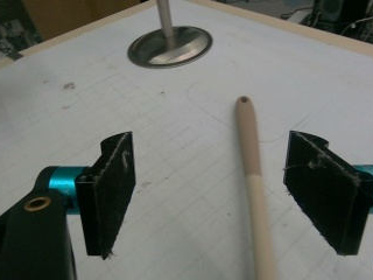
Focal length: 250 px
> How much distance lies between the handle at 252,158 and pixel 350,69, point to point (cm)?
21.3 centimetres
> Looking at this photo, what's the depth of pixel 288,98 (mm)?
305 millimetres
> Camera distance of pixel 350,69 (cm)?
32.9 centimetres
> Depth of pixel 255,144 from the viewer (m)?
0.242 metres
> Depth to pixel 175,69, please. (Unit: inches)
15.1 inches
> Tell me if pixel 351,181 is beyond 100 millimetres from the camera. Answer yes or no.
no
